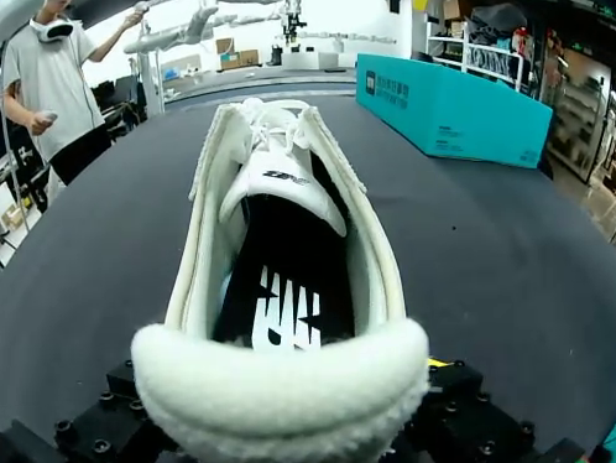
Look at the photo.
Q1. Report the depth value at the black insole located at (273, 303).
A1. Around 112 millimeters.

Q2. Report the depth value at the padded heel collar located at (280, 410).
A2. Around 39 millimeters.

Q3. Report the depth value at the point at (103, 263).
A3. Around 189 millimeters.

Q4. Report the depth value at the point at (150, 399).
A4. Around 39 millimeters.

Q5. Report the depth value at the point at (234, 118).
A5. Around 105 millimeters.

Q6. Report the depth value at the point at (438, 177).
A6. Around 296 millimeters.

